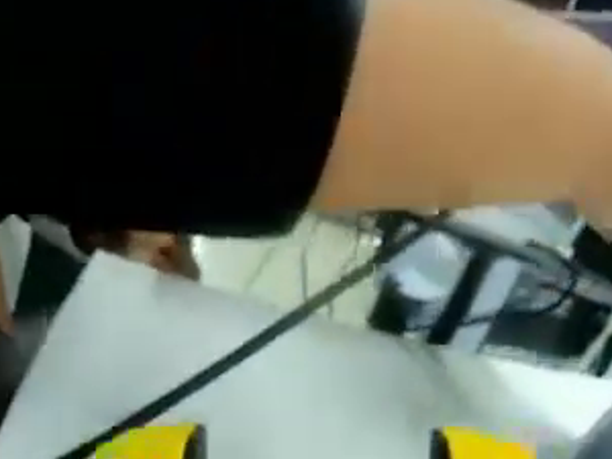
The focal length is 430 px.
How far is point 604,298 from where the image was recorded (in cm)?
206.5

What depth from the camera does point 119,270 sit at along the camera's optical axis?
27.4 cm

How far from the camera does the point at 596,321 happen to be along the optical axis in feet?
6.942

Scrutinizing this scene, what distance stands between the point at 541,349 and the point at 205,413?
246.3 centimetres

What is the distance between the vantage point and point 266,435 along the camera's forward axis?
0.191m

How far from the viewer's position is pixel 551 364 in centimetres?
218.0

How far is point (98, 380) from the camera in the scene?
17.6 cm

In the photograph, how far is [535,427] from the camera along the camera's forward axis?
0.959 feet

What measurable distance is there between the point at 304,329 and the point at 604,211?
0.728ft

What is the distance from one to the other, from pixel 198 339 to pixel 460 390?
0.673ft

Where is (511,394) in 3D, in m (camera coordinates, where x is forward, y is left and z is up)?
(0.336, -0.183, -0.147)

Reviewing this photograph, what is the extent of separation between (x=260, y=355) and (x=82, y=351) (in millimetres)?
109

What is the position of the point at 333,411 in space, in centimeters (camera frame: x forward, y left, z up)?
(23.1, -1.6, -10.3)

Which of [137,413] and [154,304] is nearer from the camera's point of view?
[137,413]

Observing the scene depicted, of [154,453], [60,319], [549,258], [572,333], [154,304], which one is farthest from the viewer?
[572,333]

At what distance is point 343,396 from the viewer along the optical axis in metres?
0.249

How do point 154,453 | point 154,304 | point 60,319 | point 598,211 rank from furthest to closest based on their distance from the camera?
point 154,304, point 60,319, point 598,211, point 154,453

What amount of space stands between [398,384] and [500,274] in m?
1.882

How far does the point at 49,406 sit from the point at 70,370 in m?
0.027

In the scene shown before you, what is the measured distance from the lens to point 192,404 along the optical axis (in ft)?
0.624

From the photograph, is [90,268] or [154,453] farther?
[90,268]

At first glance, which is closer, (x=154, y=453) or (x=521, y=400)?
(x=154, y=453)

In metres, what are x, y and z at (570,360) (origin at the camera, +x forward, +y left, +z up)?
(2.178, -1.594, -0.784)
